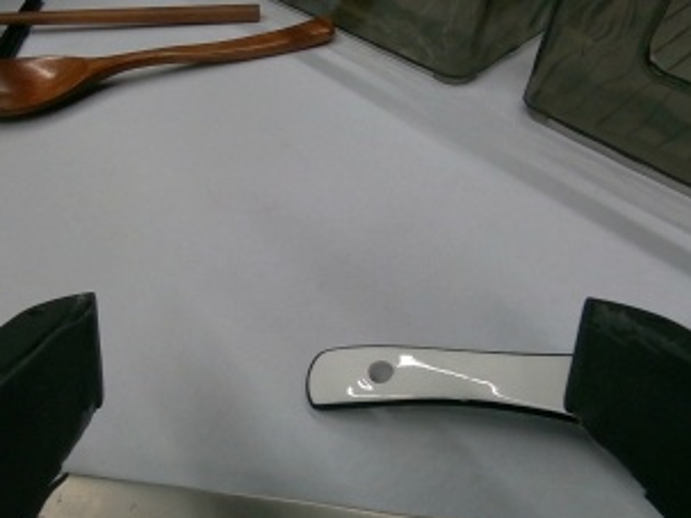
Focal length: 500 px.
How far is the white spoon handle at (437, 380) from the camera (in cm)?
12.0
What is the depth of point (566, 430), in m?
0.119
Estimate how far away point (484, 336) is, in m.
0.136
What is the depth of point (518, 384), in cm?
11.8
